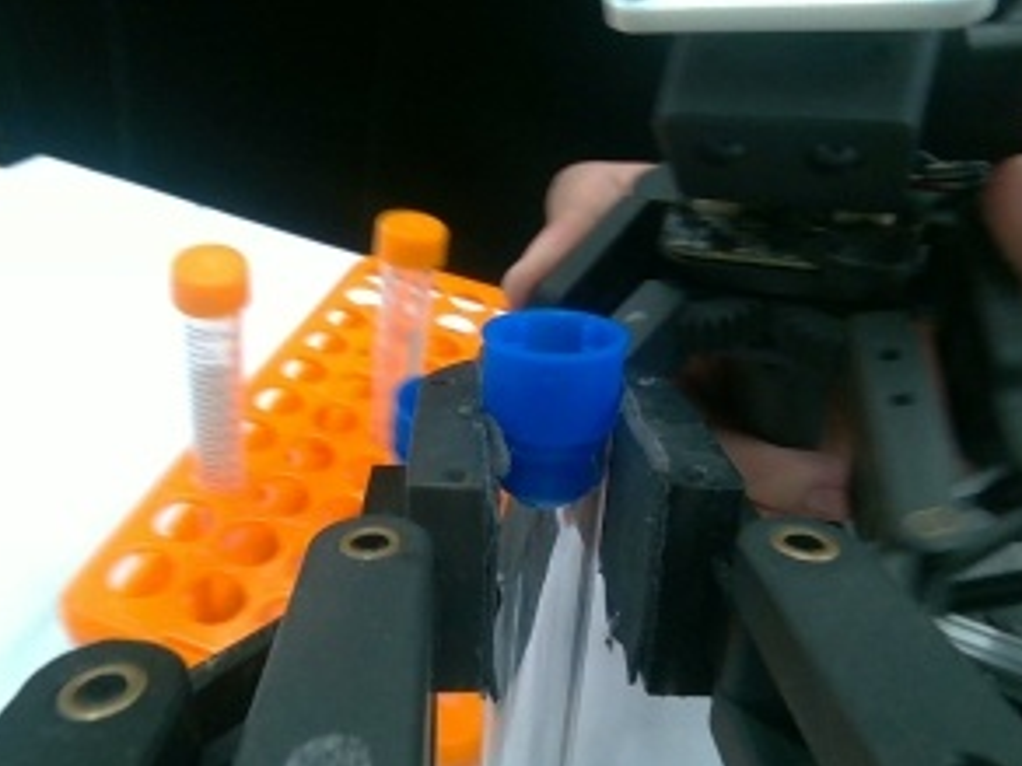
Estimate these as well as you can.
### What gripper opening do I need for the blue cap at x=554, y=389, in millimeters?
about 16 millimeters

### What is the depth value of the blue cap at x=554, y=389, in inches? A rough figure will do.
about 4 inches

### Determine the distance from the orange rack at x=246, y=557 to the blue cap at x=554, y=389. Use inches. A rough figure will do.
about 7 inches

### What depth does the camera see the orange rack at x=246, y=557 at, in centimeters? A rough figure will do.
about 23 centimeters

